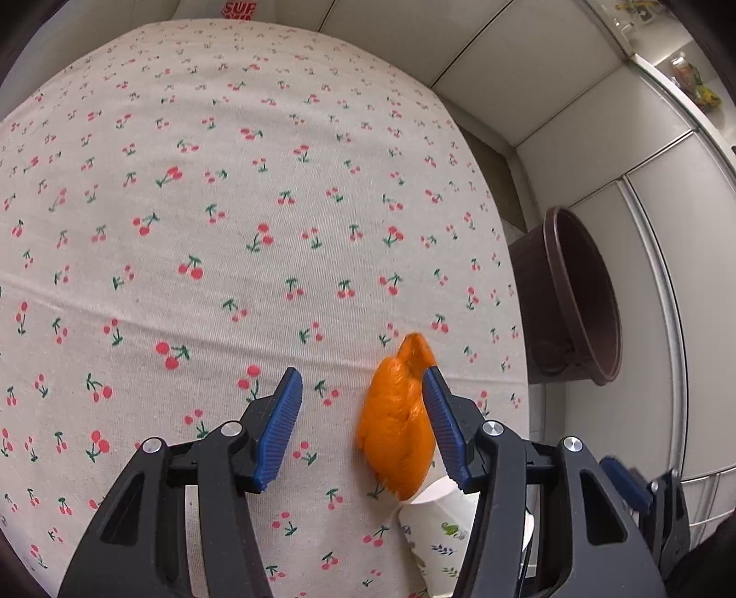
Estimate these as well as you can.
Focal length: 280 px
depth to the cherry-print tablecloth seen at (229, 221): 143 millimetres
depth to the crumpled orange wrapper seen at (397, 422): 125 millimetres
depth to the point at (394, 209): 199 millimetres
